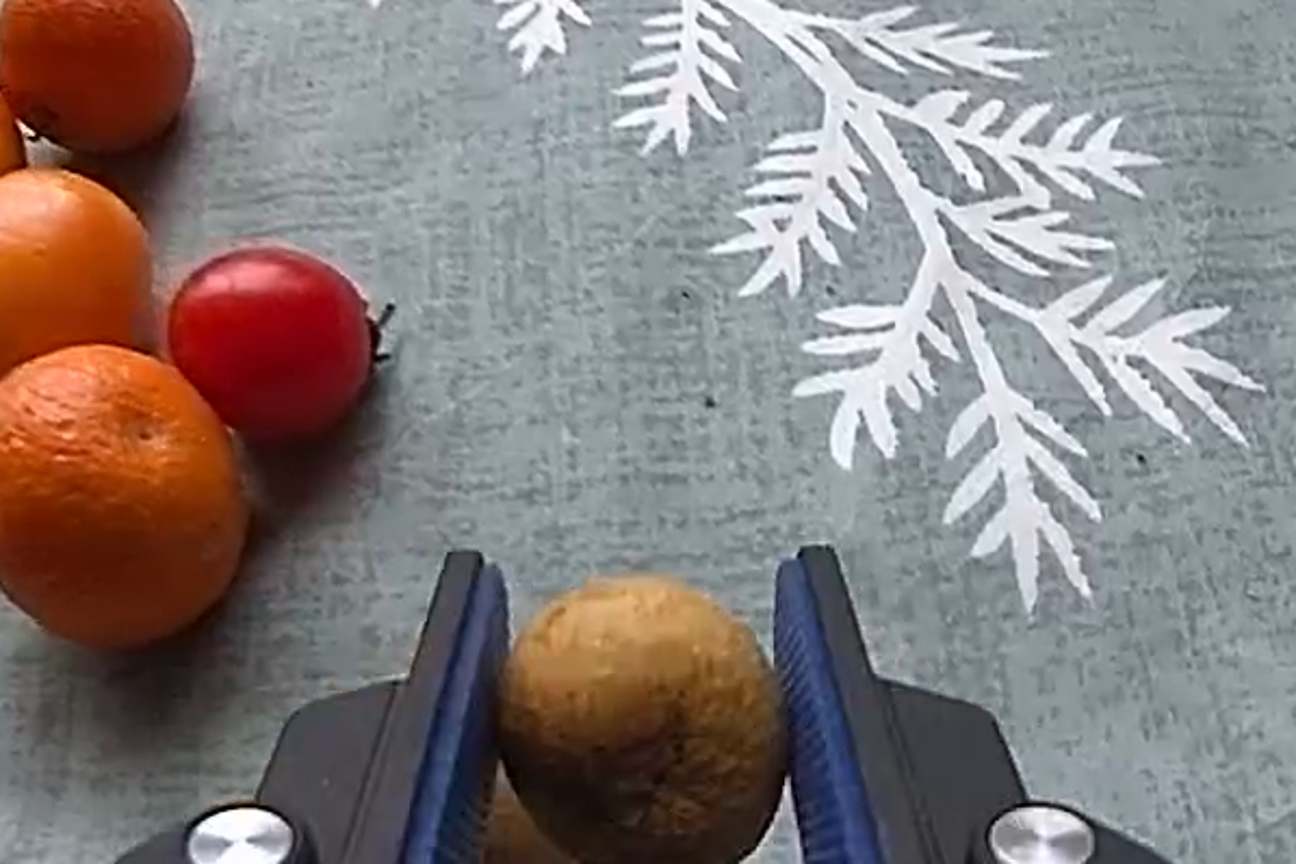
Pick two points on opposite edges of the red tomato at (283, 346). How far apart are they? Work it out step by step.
Physical size ≈ 2.9 cm
Edge pixels: (208, 262), (344, 414)
Size in the image = sqrt((344 - 208)^2 + (414 - 262)^2) = 204 px
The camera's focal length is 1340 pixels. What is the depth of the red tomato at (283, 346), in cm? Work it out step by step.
Depth = focal length * physical size / size in the image = 1340 * 2.9 / 204 = 19.0 cm
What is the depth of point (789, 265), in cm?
20.3
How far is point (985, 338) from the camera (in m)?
0.188
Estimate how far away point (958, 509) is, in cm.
17.0
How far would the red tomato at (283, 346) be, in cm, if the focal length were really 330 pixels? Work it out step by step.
Depth = focal length * physical size / size in the image = 330 * 2.9 / 204 = 4.7 cm
